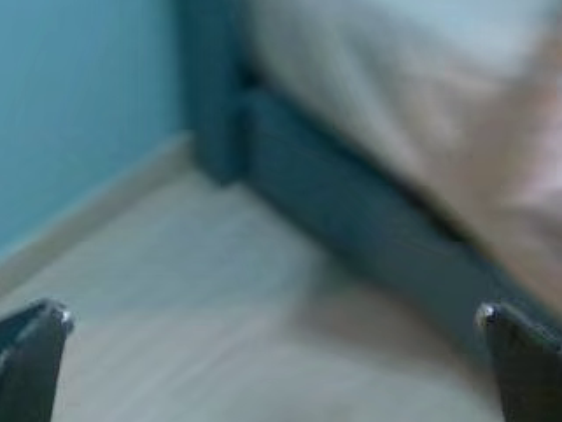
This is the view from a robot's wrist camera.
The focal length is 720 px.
> Tell me the distance from the viewpoint to point [298, 44]. Measure in m. Round it.
0.83 m
> If you stretched a string from point [326, 417] straight to point [352, 230], how long would it be? Measure in m. Round it.
0.24 m
> Which lies at a shorter distance from the camera: point [421, 147] or point [352, 230]?
point [421, 147]
> depth of point [288, 359]
Measure in m. Round it.
0.94 m
> Quick check: how far is point [167, 63] from point [298, 44]? Measure in m. Round it.
0.23 m
> What's the depth to point [167, 63]? Measure in m. Round it.
0.97 m
